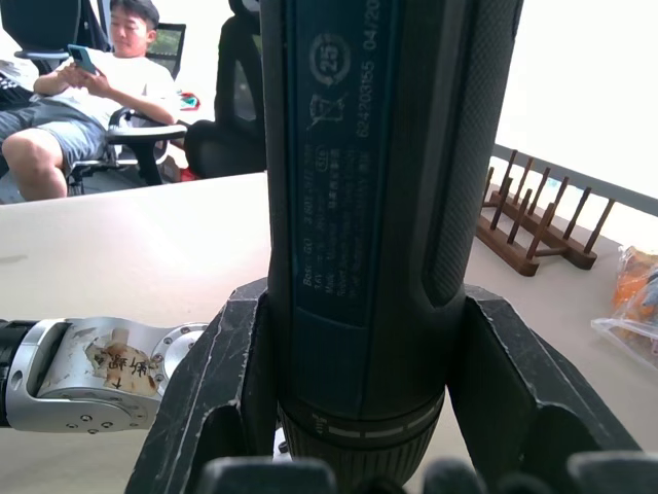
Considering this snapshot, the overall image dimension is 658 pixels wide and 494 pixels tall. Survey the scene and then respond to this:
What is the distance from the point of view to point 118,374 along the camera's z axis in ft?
0.693

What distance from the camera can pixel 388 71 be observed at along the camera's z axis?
5.2 cm

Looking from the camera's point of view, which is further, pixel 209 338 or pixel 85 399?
pixel 85 399

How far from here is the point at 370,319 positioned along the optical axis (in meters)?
0.065

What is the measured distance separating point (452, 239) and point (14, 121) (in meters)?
1.706

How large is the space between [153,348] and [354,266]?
0.656 feet

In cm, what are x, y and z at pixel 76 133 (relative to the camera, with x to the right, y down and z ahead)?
(-84.6, -38.2, 133.7)

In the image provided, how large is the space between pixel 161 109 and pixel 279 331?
5.221 feet

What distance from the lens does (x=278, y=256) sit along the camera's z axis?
0.068 m

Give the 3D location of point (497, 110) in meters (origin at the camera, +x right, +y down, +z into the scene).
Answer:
(0.024, -0.020, 0.058)

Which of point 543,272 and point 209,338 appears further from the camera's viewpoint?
point 543,272

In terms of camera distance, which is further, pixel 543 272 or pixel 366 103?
pixel 543 272

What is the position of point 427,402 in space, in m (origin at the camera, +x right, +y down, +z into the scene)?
(0.019, 0.030, 0.078)

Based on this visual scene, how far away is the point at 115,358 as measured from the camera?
21.5 centimetres

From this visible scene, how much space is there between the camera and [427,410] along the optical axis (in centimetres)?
7.9

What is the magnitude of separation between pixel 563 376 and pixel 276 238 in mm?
50

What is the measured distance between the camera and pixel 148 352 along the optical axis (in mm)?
223

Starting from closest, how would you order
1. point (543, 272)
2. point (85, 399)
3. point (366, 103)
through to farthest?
point (366, 103) → point (85, 399) → point (543, 272)

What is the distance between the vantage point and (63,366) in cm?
20.9

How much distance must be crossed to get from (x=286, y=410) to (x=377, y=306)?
36mm

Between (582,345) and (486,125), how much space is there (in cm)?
42.4

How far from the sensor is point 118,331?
22.4cm

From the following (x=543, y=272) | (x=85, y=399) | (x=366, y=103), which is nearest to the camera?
(x=366, y=103)
